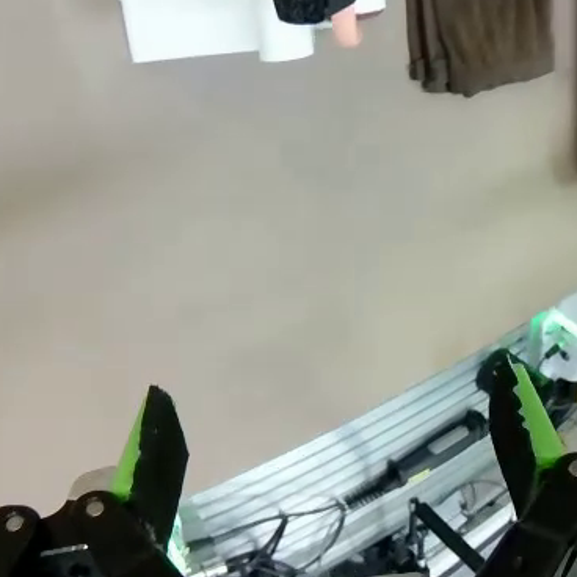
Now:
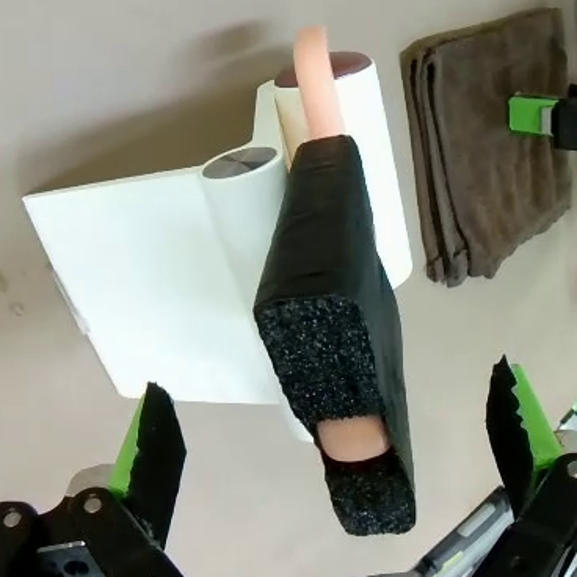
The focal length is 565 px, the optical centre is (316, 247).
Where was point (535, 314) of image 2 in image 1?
[515, 170]
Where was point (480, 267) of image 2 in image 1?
[459, 82]
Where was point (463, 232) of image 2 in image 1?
[444, 42]
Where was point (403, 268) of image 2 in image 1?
[376, 0]
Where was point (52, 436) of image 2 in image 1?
[69, 85]
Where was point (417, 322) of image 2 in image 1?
[397, 113]
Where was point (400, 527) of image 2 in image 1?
[321, 7]
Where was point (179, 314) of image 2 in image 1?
out of view
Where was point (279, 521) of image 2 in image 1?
[245, 268]
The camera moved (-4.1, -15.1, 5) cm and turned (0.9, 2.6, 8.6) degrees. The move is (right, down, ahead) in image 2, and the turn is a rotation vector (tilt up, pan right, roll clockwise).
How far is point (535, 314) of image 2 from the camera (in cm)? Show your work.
In image 1: (515, 170)
Lens distortion: too large to triangulate
Depth ≈ 47.5 cm
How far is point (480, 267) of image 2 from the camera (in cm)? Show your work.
In image 1: (459, 82)
Lens distortion: too large to triangulate
Depth ≈ 37.9 cm
